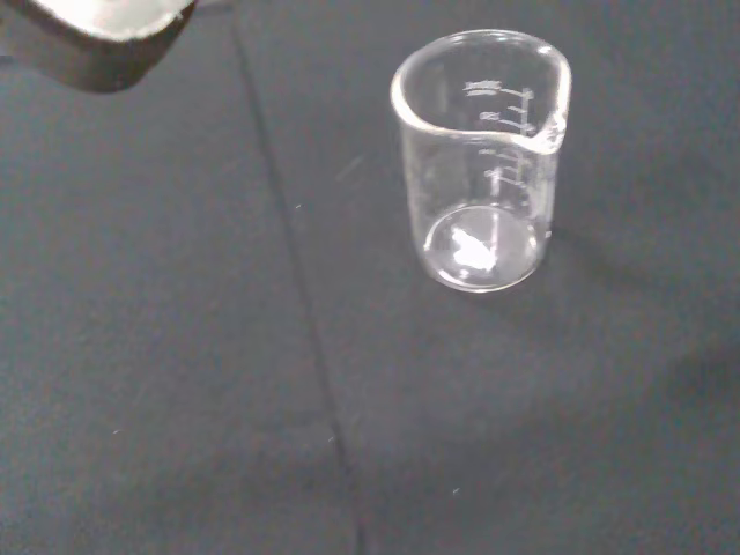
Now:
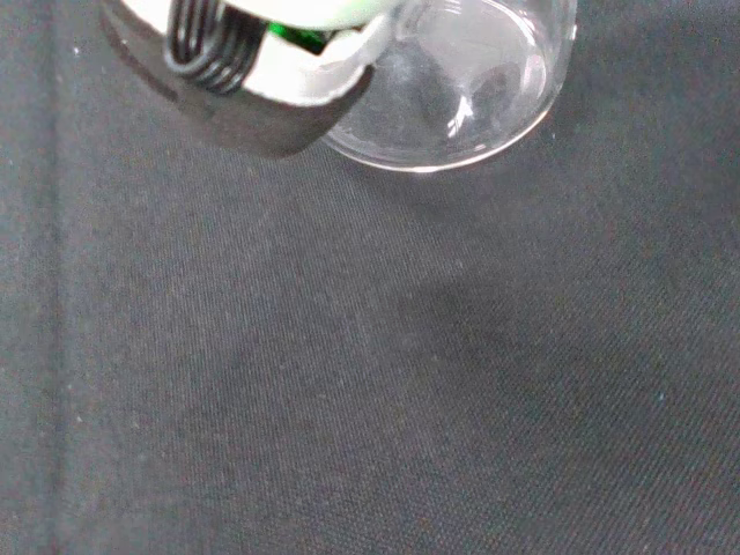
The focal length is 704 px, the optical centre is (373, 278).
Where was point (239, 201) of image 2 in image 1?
[387, 284]
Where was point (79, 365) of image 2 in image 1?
[327, 354]
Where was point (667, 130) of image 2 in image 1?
[581, 256]
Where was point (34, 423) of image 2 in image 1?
[312, 377]
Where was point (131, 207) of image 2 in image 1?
[337, 286]
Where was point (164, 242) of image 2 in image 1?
[355, 302]
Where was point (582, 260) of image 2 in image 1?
[543, 313]
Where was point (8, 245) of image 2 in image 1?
[282, 303]
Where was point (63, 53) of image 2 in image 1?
[287, 210]
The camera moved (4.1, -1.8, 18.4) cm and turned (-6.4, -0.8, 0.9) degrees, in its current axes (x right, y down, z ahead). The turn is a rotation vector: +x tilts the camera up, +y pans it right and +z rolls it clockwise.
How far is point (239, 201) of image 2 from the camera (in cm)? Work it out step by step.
Same point in image 1: (387, 284)
Lens distortion: small
With the camera's turn undone = (387, 284) rotated by (6.4, 0.8, -0.9) degrees = (396, 205)
Shift in x = 396 - 239 = 157 px
Pixels from centre = 396 - 373 = 23 px
Depth = (focal length × move right - pixels from centre × move ahead) / shift = (704 × 4.1 - 23 × 18.4) / 157 = (2886.4 - 423.2) / 157 = 2463.2 / 157 = 15.7 cm
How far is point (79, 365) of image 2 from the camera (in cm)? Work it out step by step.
Same point in image 1: (327, 354)
Lens distortion: small
With the camera's turn undone = (327, 354) rotated by (6.4, 0.8, -0.9) degrees = (338, 276)
Shift in x = 338 - 79 = 259 px
Pixels from centre = 338 - 373 = -35 px
Depth = (focal length × move right - pixels from centre × move ahead) / shift = (704 × 4.1 - (-35) × 18.4) / 259 = (2886.4 - (-644)) / 259 = 3530.4 / 259 = 13.6 cm
